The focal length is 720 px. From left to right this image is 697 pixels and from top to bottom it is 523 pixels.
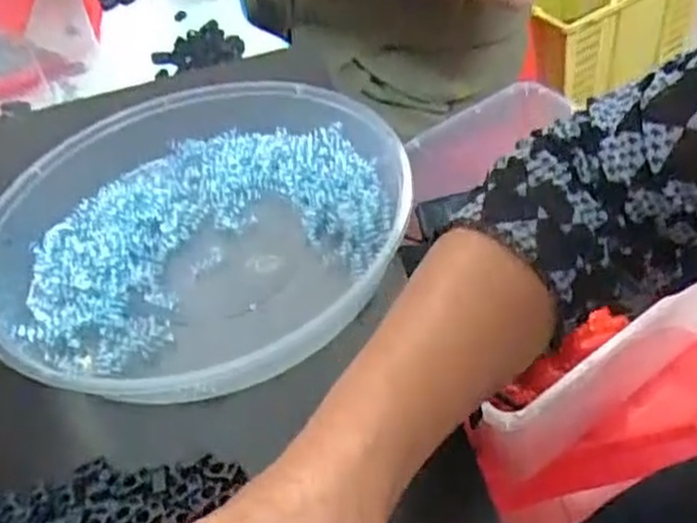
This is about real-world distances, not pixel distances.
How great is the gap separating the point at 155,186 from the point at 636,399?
43.6 centimetres

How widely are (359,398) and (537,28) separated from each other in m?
1.383

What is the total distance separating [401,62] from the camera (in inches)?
33.17

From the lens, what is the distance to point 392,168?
1.392 feet

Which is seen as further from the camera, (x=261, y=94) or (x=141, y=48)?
(x=141, y=48)

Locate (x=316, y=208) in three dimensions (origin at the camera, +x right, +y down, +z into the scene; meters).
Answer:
(-0.018, -0.031, 0.429)

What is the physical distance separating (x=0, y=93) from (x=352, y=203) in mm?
539

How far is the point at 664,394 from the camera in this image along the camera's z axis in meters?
0.610

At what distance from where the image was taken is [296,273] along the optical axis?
0.409m

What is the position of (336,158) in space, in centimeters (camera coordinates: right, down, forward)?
(-0.7, -6.3, 44.7)

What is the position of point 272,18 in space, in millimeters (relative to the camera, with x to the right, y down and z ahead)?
(-97, -318, 973)

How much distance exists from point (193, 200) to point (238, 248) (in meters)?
0.053

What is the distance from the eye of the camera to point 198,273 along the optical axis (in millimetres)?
419

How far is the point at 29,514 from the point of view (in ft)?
1.064

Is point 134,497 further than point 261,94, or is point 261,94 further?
point 261,94

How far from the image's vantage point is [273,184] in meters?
0.459

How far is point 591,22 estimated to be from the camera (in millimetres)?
1517

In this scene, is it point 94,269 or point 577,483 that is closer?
point 94,269

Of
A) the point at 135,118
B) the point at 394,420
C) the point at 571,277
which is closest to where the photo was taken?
the point at 394,420

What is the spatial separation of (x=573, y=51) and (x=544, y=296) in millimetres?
1398

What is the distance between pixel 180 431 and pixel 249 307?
0.248 ft

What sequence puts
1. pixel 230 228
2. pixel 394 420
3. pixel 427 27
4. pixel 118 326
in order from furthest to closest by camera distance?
pixel 427 27, pixel 230 228, pixel 118 326, pixel 394 420

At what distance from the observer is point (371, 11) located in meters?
0.796
